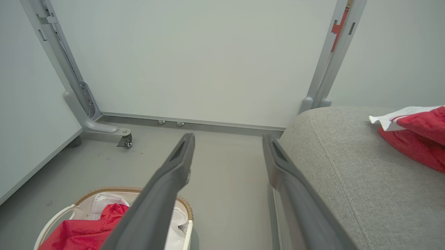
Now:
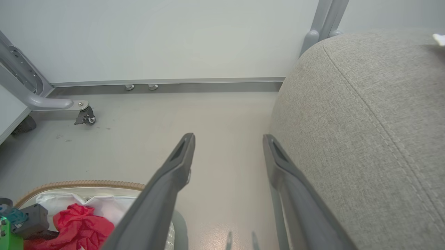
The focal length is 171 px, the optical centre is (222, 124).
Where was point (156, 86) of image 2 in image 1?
[183, 123]
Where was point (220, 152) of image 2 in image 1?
[231, 183]
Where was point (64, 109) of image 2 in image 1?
[110, 133]
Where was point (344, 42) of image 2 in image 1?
[320, 114]
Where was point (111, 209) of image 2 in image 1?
hidden
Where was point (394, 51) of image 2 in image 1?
[346, 123]
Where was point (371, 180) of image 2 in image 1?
[323, 193]
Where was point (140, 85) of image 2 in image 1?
[170, 122]
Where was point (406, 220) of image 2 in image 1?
[337, 212]
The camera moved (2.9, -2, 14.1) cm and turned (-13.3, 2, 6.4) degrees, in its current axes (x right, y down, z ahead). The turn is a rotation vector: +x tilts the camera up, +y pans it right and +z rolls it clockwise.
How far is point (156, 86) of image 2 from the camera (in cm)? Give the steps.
In image 1: (183, 123)
Lens distortion: small
Without the rotation = (183, 123) rotated by (13.3, -2, -6.4) degrees = (173, 87)
Disparity in x = 173 - 156 = 17 px
Pixels from centre = 173 - 222 = -49 px
Depth = (focal length * move right - pixels from centre * move ahead) / disparity = (171 * 2.9 - (-49) * 14.1) / 17 = (495.9 - (-690.9)) / 17 = 1186.8 / 17 = 69.8 cm
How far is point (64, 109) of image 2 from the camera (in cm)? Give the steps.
In image 1: (110, 133)
Lens distortion: too large to triangulate
Estimated depth ≈ 54.4 cm
